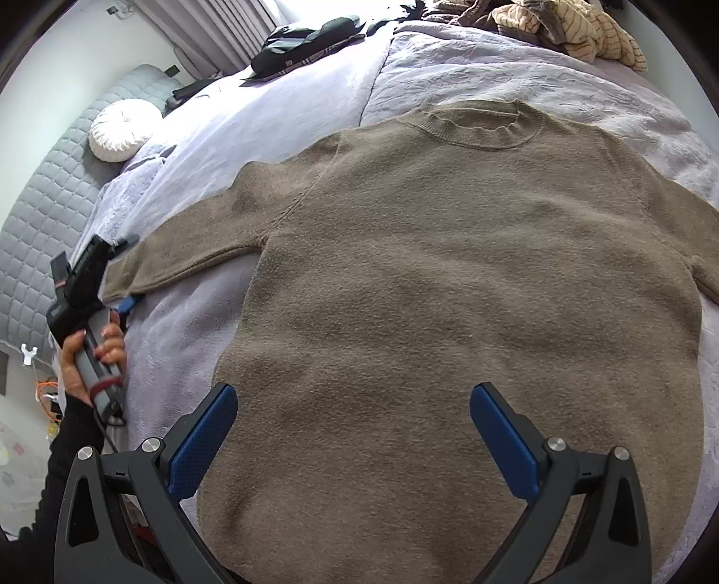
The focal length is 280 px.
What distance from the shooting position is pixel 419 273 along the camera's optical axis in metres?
0.196

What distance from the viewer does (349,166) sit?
10.30 inches

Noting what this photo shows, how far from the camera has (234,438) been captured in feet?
0.612

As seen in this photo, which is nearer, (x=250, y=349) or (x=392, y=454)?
(x=392, y=454)

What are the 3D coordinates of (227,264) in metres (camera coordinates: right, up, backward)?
(-0.134, 0.045, -0.273)

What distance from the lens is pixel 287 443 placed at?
0.178 metres

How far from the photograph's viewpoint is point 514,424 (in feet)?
0.244

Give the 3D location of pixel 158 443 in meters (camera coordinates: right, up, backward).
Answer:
(-0.060, -0.042, -0.063)

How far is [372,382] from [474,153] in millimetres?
236

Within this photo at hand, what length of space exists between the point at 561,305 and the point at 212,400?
20.6cm

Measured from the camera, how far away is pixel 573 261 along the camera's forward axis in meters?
0.156

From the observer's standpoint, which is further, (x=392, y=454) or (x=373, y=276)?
(x=373, y=276)

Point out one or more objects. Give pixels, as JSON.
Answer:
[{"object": "round white pleated cushion", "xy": [121, 129]}, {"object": "grey quilted headboard", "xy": [54, 189]}]

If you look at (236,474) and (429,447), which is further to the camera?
(236,474)

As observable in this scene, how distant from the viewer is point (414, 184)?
0.229 m

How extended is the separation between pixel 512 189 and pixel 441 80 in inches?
9.60

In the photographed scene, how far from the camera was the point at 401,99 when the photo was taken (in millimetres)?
304

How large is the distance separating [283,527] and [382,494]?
7.6 centimetres
